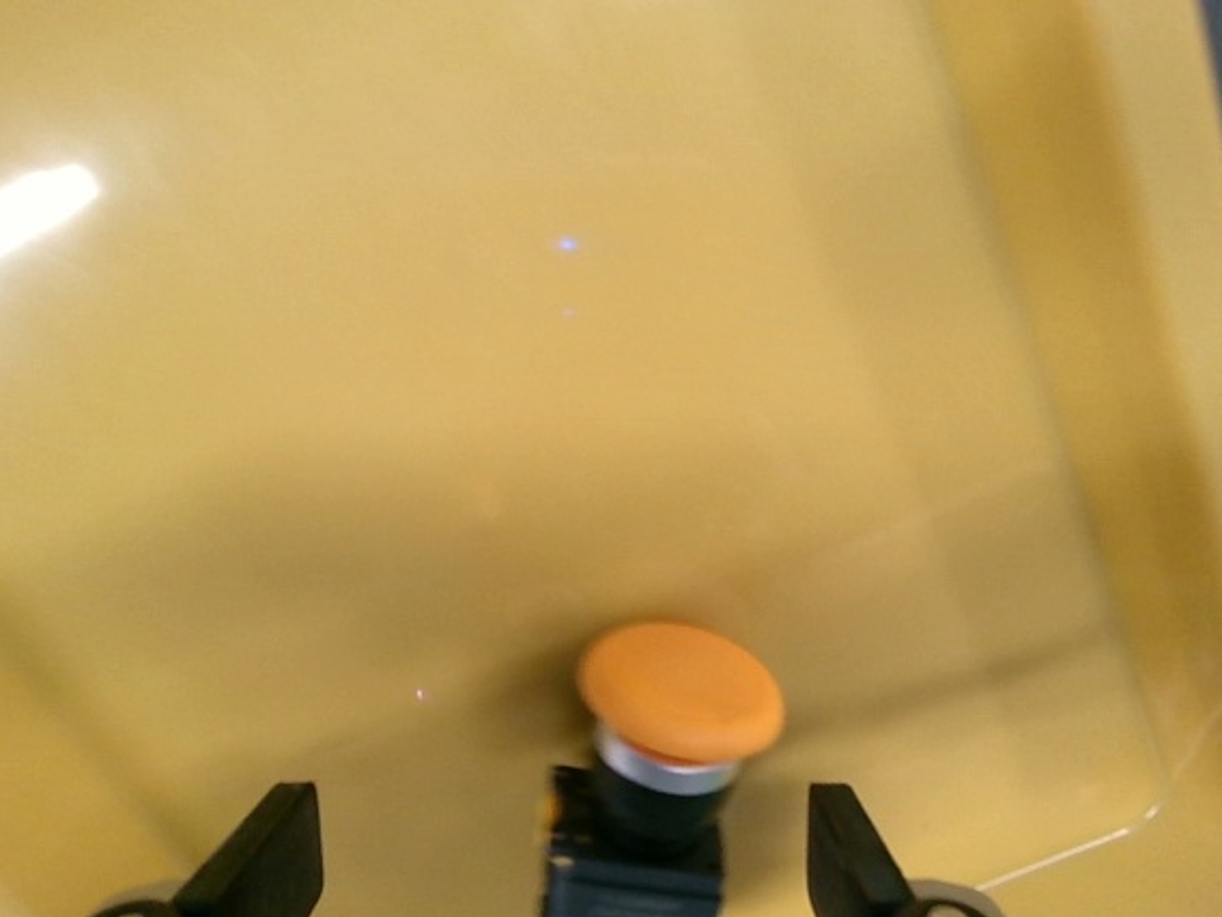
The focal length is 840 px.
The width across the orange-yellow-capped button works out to 38 mm.
